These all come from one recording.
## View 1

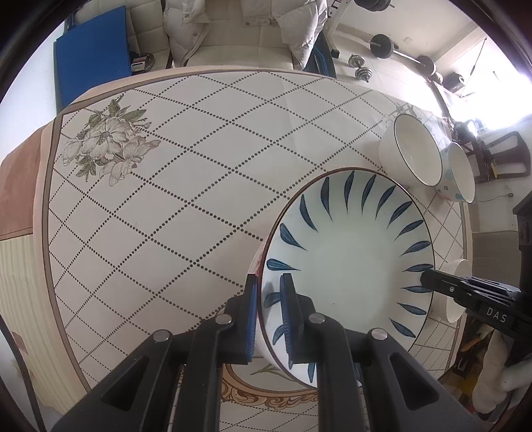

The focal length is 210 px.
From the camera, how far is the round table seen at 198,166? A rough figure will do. 22 cm.
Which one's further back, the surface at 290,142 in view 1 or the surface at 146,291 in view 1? The surface at 290,142 in view 1.
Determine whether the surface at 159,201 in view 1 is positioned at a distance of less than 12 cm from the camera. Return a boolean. False
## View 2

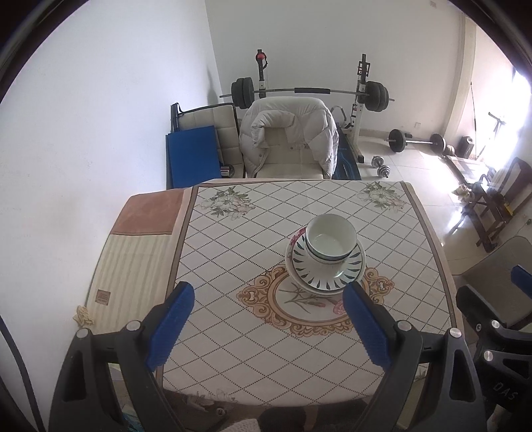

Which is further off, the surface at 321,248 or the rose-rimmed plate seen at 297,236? The rose-rimmed plate seen at 297,236.
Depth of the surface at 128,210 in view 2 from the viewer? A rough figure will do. 71 cm.
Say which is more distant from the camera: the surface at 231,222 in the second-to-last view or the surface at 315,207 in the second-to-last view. The surface at 231,222 in the second-to-last view.
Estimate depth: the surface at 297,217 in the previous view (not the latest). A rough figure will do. 14 cm.
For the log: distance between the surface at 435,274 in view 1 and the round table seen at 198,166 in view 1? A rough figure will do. 28 cm.
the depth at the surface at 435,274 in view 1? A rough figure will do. 14 cm.
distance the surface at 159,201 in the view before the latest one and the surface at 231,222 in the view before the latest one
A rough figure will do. 9 cm.
